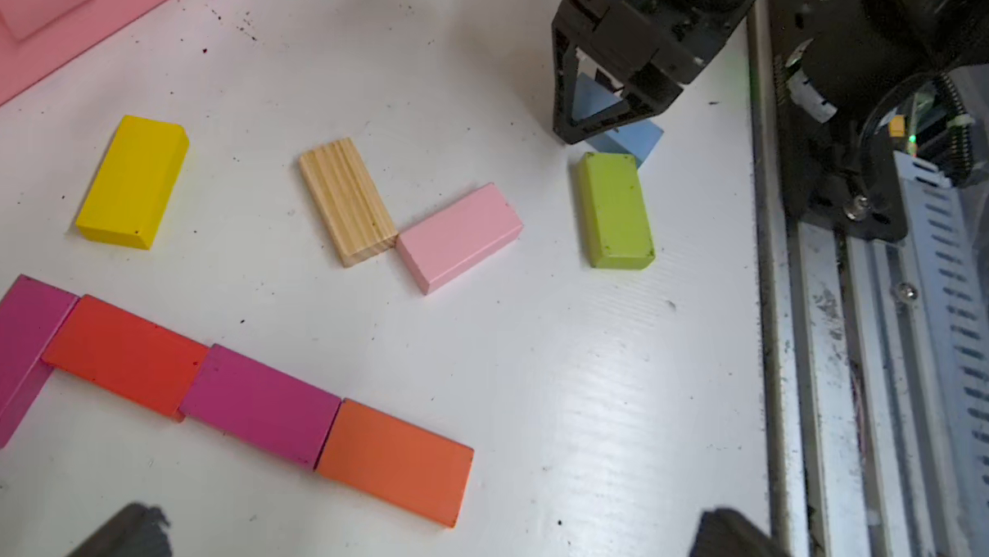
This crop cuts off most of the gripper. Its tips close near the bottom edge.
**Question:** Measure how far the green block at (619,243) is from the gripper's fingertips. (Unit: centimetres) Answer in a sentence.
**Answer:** The straight-line distance between the gripper tips and the green block at (619,243) is 21 cm.

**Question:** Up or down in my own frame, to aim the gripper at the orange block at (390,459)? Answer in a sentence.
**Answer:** In gripper coordinates, the vertical direction toward the orange block at (390,459) is down.

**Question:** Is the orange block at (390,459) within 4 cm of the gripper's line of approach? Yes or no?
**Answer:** No

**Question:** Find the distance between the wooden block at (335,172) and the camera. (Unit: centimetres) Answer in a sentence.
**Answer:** Seen from the camera, the wooden block at (335,172) lies at a depth of 28 cm.

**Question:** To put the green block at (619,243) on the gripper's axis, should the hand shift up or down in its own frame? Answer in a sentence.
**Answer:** For pointing at the green block at (619,243), the required vertical shift in the tool frame is down.

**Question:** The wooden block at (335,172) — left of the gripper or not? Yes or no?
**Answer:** Yes

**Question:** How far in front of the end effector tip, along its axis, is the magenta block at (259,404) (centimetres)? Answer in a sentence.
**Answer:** Looking down the gripper's axis, the fingertips are behind the magenta block at (259,404) by 11 cm.

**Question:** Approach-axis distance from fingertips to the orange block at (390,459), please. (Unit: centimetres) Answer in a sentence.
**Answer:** Only counting the approach direction, the orange block at (390,459) is forward of the fingertip plane by 10 cm.

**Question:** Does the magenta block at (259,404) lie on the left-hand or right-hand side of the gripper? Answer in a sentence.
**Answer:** The side of the gripper that the magenta block at (259,404) is on is the left.

